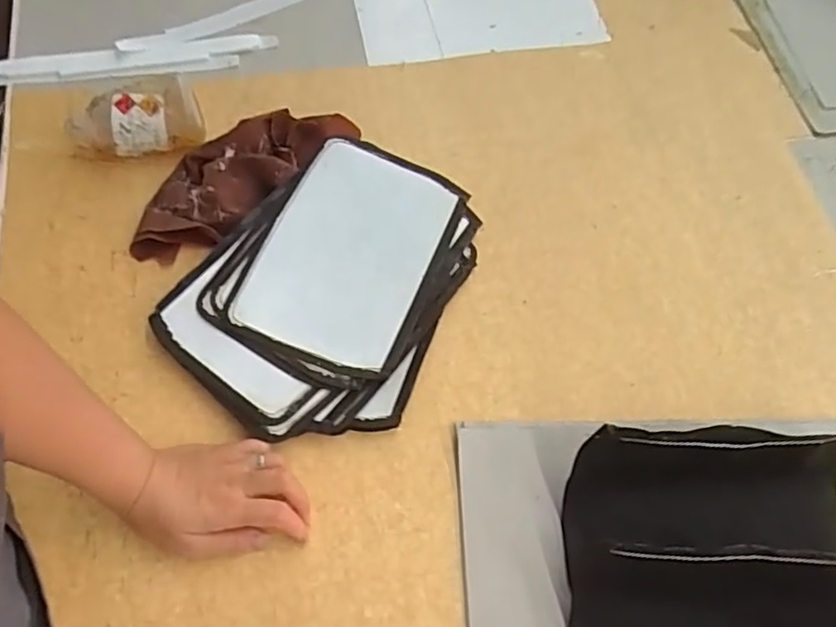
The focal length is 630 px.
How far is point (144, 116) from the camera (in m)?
0.571
